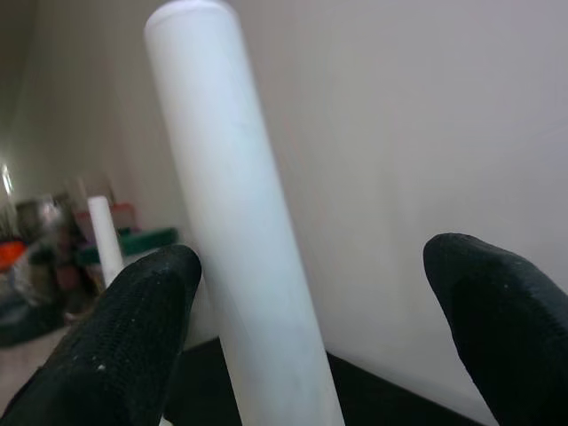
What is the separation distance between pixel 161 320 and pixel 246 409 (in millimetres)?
44

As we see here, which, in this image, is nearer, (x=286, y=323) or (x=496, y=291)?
(x=496, y=291)

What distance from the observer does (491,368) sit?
7.2cm

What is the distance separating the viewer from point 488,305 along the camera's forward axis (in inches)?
2.79

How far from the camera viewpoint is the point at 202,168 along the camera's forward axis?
0.301 ft

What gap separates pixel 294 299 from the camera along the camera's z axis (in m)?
0.10

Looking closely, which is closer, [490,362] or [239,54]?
[490,362]

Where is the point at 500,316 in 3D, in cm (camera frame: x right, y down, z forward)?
(4.1, 2.0, 6.8)

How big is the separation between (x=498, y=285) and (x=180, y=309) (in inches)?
2.55

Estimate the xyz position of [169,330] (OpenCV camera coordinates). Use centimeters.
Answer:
(-2.3, 2.4, 7.1)

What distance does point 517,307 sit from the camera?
0.06 meters

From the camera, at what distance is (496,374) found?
0.07 metres

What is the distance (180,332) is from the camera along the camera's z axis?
0.08 meters

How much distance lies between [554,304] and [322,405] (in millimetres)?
62

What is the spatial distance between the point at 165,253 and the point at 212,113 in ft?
0.12

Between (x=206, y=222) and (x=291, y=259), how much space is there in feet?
0.08

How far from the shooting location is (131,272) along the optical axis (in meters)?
0.08

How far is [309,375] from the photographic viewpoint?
95 millimetres

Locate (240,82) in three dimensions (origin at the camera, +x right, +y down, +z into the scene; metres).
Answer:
(-0.012, -0.034, 0.095)

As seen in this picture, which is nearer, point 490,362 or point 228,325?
point 490,362

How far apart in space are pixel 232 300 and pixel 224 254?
0.48 inches
